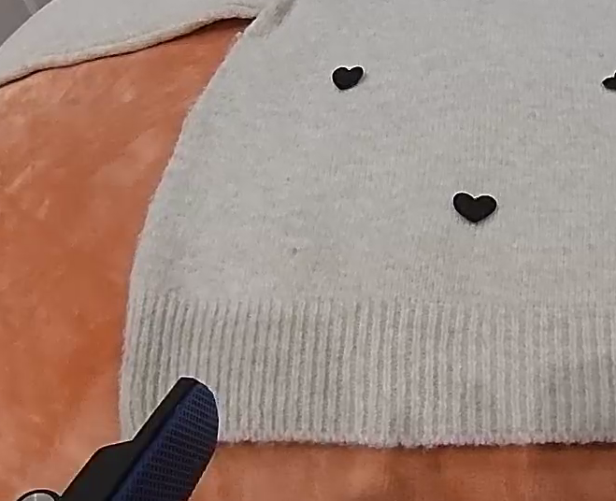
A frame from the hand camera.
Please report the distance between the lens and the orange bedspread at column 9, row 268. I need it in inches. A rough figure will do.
Estimated at 13 in.
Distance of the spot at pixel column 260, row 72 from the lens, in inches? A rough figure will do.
14 in or so.
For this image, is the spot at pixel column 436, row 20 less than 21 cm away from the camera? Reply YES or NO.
NO
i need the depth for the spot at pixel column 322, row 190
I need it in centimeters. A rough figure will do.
29 cm.
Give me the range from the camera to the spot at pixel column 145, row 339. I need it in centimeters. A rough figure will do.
Depth: 26 cm.
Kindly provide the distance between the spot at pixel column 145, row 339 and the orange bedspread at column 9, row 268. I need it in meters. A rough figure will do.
That's roughly 0.14 m.
